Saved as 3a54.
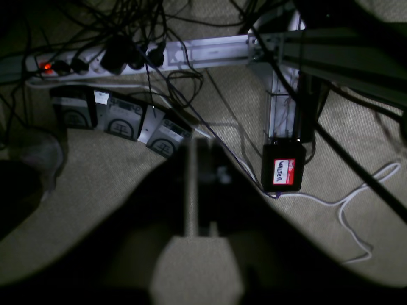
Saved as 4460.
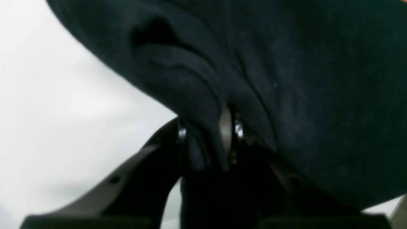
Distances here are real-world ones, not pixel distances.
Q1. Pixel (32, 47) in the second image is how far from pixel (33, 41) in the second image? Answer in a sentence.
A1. The distance from pixel (33, 41) in the second image to pixel (32, 47) in the second image is 0.2in.

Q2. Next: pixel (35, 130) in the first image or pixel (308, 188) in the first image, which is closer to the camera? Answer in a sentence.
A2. For pixel (35, 130) in the first image versus pixel (308, 188) in the first image, closer to the camera is pixel (35, 130) in the first image.

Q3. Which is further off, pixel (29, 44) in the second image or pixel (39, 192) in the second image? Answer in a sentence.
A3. Comparing how far pixel (29, 44) in the second image and pixel (39, 192) in the second image are from the camera, the farther is pixel (39, 192) in the second image.

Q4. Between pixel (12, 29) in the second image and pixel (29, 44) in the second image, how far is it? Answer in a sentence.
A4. Measured in 3D, the distance from pixel (29, 44) in the second image to pixel (12, 29) in the second image is 0.6in.

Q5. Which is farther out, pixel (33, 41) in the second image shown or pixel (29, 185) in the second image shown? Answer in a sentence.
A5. Of pixel (33, 41) in the second image shown and pixel (29, 185) in the second image shown, the one with the larger depth is pixel (29, 185) in the second image shown.

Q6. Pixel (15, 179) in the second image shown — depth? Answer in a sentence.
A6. The camera is separated from pixel (15, 179) in the second image shown by 7.1in.

